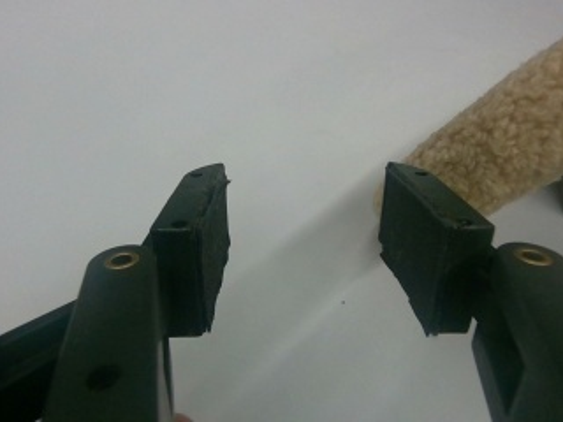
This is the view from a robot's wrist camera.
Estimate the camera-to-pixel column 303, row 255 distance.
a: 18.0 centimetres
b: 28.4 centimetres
a
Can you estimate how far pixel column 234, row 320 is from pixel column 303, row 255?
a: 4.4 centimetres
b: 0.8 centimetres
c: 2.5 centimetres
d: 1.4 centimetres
a
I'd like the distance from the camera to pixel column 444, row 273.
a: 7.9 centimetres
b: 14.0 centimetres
a
